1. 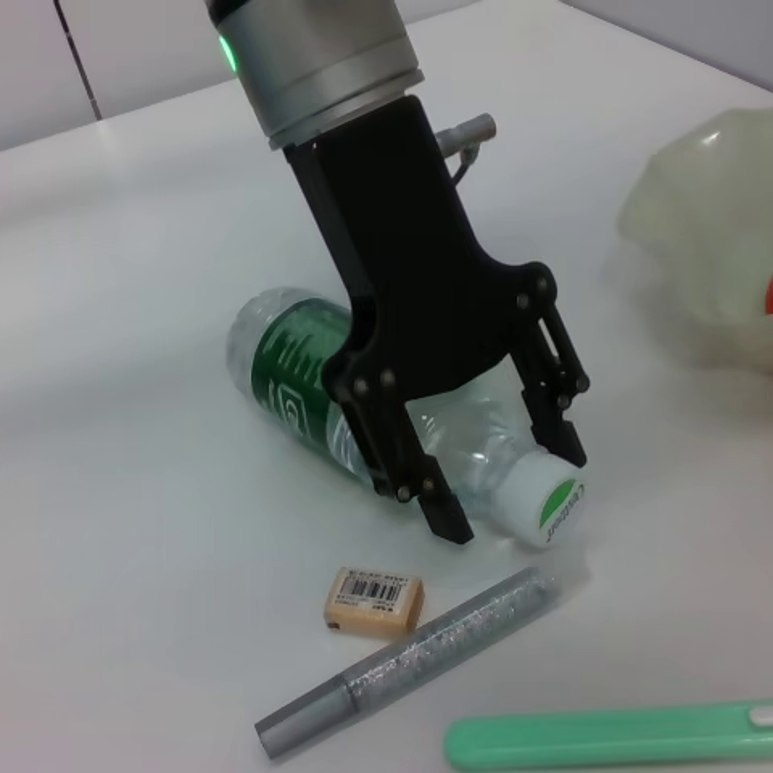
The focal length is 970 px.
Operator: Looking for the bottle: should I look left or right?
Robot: right
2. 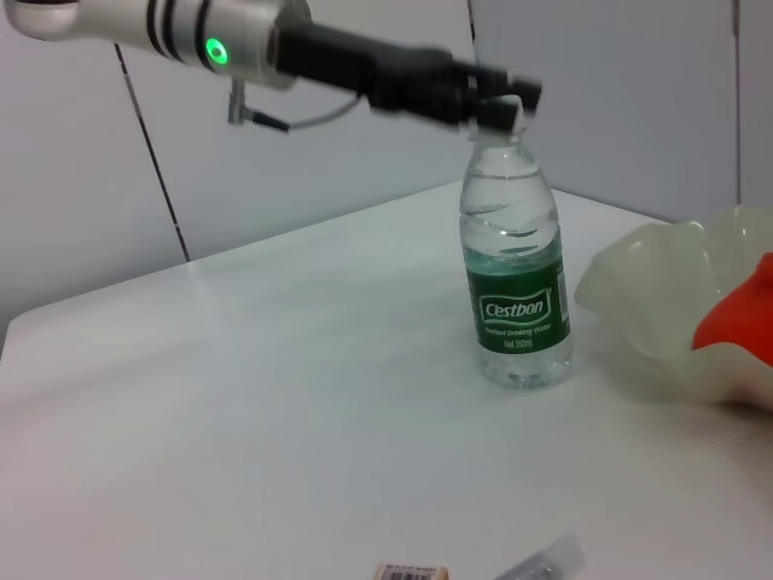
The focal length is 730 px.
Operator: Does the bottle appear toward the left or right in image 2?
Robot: right
